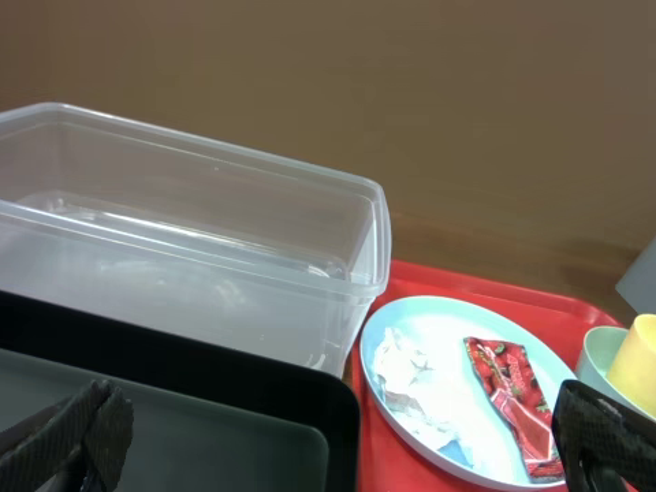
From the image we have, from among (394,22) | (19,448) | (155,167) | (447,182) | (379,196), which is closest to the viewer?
(19,448)

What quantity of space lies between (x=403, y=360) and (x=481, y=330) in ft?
0.32

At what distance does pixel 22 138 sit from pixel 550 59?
0.55 m

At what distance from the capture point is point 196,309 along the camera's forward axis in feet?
0.90

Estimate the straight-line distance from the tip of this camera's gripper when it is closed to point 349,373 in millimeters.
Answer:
245

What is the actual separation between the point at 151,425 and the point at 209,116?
410 mm

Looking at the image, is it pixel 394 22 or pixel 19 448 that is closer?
pixel 19 448

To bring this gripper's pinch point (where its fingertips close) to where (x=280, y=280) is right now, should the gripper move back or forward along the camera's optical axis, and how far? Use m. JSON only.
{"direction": "forward", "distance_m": 0.156}

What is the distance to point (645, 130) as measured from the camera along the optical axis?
0.55 m

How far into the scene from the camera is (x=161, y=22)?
519mm

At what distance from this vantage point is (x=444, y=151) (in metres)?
0.57

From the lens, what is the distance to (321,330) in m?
0.27

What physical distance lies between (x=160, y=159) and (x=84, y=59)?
243mm

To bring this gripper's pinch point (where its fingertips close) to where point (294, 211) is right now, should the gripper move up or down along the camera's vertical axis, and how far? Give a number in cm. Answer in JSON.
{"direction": "up", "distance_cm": 6.7}

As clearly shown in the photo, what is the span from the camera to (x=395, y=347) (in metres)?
0.36

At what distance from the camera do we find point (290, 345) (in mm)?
282

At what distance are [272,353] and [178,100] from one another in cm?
40.1

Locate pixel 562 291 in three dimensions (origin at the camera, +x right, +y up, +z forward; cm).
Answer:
(28.7, -5.6, 53.0)

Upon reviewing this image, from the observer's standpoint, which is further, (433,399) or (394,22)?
(394,22)

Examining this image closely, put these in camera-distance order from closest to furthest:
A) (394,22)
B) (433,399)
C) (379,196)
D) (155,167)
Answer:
1. (433,399)
2. (379,196)
3. (155,167)
4. (394,22)

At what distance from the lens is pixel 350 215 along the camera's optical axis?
0.42 metres

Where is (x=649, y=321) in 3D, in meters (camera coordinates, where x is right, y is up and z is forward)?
(0.246, -0.058, 0.327)

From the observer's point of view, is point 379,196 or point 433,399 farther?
point 379,196

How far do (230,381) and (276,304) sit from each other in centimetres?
6.3

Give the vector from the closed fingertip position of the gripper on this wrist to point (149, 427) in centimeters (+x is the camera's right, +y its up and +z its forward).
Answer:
(-10.7, -7.3, 16.9)

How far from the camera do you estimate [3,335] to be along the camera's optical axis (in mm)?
286

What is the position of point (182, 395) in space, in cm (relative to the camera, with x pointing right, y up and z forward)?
(-9.4, -9.7, 28.8)
